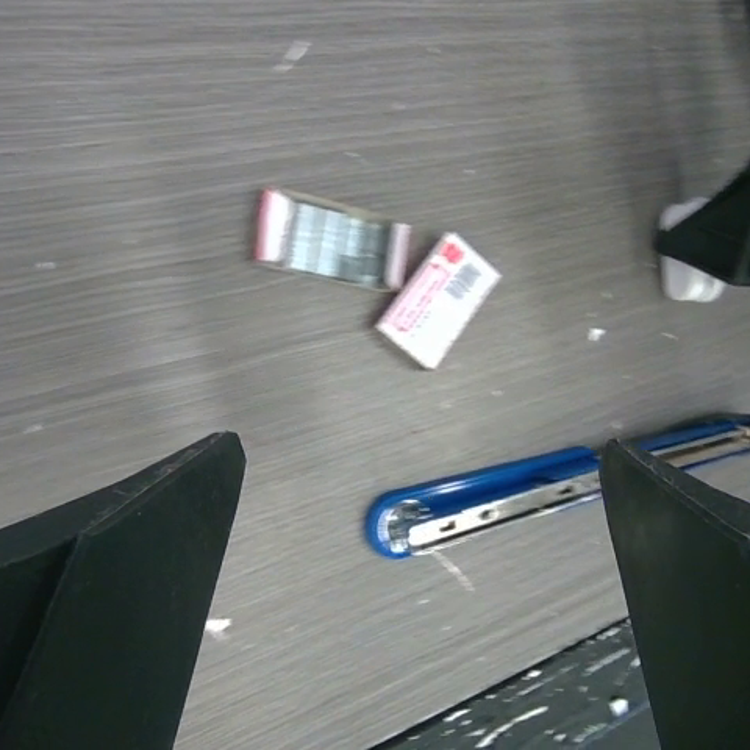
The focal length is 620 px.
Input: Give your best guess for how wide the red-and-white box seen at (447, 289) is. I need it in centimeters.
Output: About 3.9 centimeters across.
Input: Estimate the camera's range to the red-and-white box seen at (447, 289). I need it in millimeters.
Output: I'd estimate 335 millimeters.
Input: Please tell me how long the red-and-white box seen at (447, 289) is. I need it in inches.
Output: Probably 2.7 inches.
